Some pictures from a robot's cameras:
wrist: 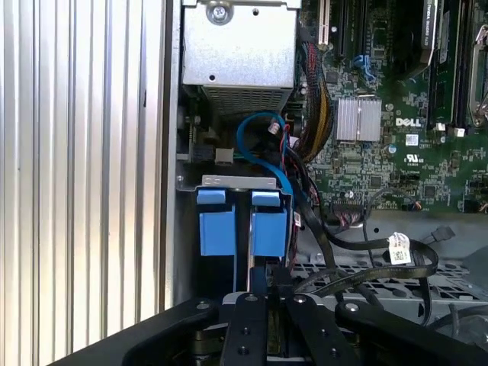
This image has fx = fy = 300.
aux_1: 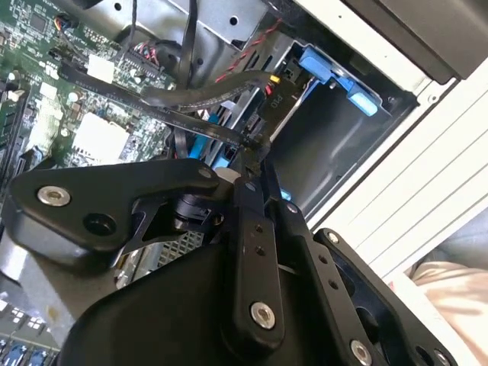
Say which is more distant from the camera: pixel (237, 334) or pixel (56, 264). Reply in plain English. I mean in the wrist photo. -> Pixel (56, 264) is further away.
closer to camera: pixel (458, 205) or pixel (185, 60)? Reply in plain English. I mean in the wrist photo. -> That would be pixel (185, 60).
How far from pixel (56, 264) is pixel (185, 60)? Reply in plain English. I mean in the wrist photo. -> 29.9 centimetres
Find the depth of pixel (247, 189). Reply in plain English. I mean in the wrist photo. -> Its depth is about 18.1 centimetres.
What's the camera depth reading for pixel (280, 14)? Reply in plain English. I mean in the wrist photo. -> 16.5 centimetres.
